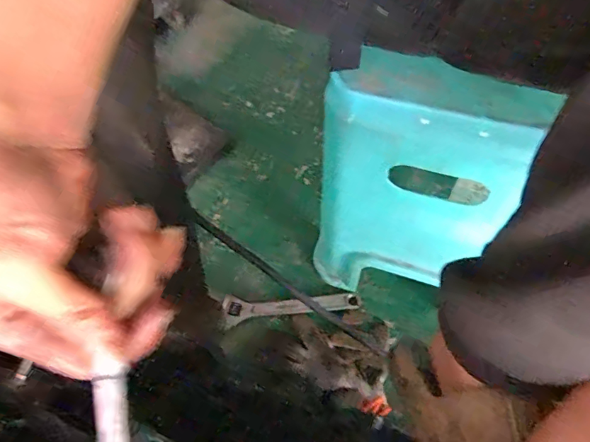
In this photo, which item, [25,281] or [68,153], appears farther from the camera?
[68,153]

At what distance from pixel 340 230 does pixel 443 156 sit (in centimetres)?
24.1

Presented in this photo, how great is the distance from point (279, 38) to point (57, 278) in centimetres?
104.0

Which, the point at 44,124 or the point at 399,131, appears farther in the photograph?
the point at 399,131

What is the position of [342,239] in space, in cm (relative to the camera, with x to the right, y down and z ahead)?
(7.6, 2.9, 71.7)

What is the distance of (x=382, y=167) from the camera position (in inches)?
21.29

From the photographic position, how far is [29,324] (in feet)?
0.62

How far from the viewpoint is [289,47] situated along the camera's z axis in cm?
110.3

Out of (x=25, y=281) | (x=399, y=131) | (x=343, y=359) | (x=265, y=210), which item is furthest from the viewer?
(x=265, y=210)

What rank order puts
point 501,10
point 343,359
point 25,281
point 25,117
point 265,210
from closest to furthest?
point 25,281
point 25,117
point 501,10
point 343,359
point 265,210

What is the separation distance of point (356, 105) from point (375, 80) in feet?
0.11

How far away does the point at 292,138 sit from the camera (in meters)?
1.05

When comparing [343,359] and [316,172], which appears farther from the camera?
[316,172]

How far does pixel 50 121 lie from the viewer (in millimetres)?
217

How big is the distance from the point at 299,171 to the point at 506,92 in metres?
0.62

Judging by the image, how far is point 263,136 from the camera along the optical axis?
106.0 cm

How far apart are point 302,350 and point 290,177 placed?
0.38 metres

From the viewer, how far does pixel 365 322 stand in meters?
0.81

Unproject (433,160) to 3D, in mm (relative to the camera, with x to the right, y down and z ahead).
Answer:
(157, -68, 502)

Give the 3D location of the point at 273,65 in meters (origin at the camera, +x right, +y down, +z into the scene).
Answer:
(-0.051, -0.389, 1.128)

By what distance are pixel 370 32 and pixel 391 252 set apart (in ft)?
1.18

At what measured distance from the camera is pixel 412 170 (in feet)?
1.73

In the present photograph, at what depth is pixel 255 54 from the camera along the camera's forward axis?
3.683 feet
